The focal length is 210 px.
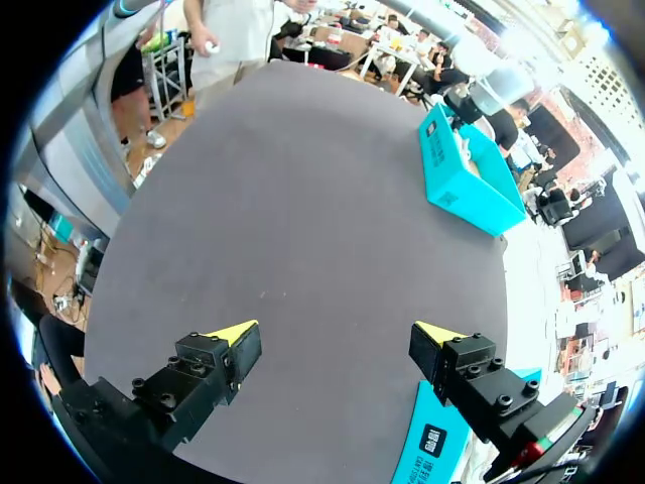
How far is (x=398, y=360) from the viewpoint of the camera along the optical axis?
0.322 m

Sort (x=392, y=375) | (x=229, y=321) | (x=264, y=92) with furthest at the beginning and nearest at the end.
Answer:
(x=264, y=92), (x=392, y=375), (x=229, y=321)

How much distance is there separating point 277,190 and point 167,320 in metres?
0.302

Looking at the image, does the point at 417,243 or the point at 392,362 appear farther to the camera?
the point at 417,243

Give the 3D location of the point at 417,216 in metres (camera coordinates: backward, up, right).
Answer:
(-0.459, 0.073, 0.185)

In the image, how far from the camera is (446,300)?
0.397 metres

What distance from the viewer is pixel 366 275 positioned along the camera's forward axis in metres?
0.365

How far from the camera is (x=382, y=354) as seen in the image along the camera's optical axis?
0.319 metres

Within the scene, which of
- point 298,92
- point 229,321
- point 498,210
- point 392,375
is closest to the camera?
point 229,321

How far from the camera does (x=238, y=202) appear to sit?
0.347 m

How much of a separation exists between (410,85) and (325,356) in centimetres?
349.5

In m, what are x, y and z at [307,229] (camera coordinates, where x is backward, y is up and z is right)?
(-0.366, 0.032, -0.050)

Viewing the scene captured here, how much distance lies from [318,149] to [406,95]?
10.071ft

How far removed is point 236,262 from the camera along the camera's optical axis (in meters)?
0.308

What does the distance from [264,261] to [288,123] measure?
363 millimetres

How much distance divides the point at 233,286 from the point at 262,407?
0.193 m

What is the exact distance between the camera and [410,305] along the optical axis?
36.9 centimetres

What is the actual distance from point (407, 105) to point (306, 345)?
933 millimetres

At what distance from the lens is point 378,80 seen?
2.013 meters

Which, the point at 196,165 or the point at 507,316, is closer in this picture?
the point at 196,165

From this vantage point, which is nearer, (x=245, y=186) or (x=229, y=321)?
(x=229, y=321)

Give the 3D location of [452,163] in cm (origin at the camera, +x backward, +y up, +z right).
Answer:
(-41.2, 19.4, 26.6)

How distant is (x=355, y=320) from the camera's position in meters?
0.330
